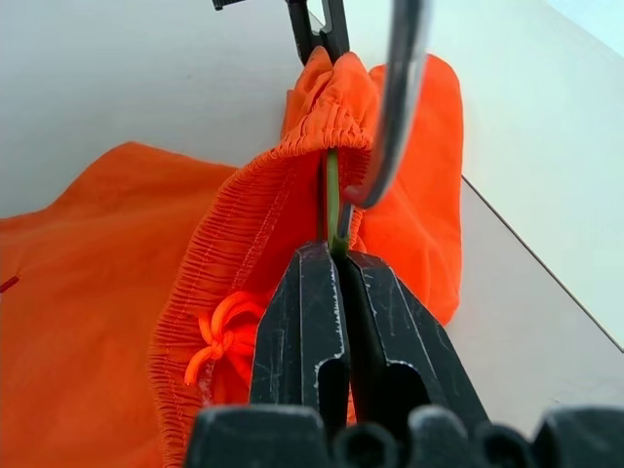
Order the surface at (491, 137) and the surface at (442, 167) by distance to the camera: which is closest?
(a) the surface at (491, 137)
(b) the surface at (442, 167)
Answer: b
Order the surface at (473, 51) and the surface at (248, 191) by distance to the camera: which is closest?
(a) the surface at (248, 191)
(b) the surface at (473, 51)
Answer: a
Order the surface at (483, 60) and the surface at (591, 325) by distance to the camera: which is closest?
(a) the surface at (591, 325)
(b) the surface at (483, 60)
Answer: a
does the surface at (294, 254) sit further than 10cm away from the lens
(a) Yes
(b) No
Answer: b
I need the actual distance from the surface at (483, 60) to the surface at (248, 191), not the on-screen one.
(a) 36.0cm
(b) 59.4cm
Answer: a
